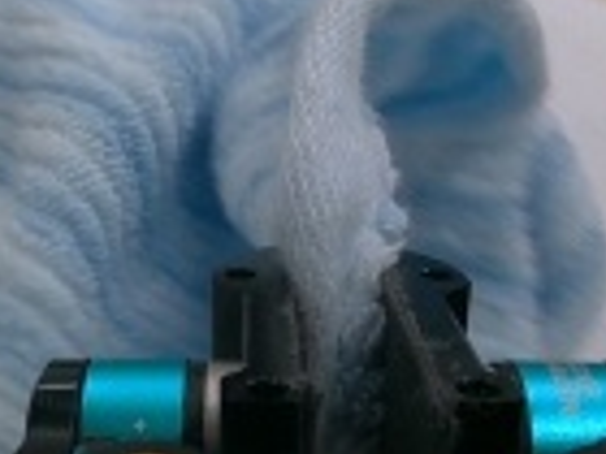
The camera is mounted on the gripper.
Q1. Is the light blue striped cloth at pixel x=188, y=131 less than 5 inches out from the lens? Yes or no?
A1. no

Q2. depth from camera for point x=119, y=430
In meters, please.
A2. 0.08 meters

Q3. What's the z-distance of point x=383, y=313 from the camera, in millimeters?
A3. 106 millimeters

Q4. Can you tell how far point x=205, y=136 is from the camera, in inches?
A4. 7 inches

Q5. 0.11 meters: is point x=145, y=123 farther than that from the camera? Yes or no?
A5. yes

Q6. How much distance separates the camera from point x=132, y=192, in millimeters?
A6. 163 millimeters

